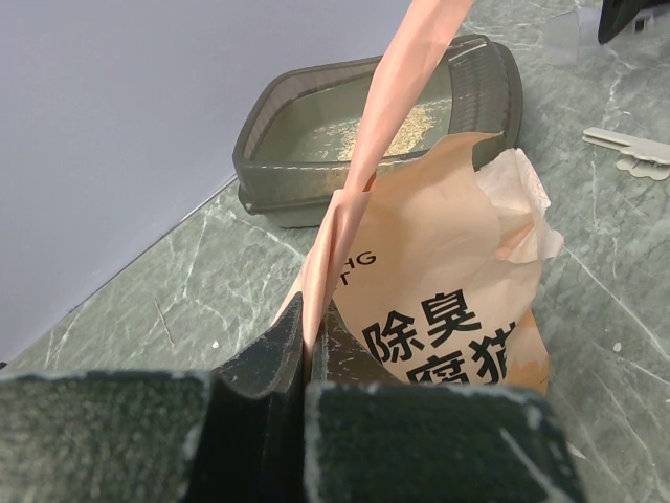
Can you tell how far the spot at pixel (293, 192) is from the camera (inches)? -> 19.0 in
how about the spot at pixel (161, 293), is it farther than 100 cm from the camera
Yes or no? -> no
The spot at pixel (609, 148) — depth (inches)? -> 17.0 in
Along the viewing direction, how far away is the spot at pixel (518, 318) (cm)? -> 18.7 cm
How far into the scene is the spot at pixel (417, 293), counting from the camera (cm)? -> 17.8 cm
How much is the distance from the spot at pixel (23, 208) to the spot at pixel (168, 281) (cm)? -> 22.7 cm
